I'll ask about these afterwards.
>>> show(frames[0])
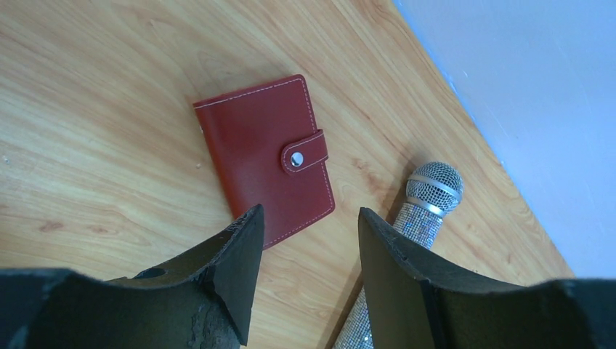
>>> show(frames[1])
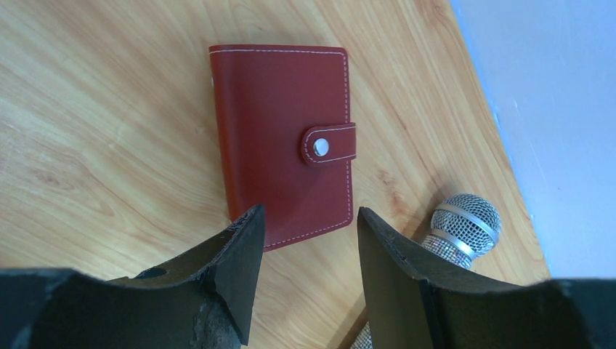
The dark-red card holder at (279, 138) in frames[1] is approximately 76 mm in width.
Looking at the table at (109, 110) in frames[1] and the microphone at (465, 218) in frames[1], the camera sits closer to the table.
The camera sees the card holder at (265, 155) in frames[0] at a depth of 204 mm.
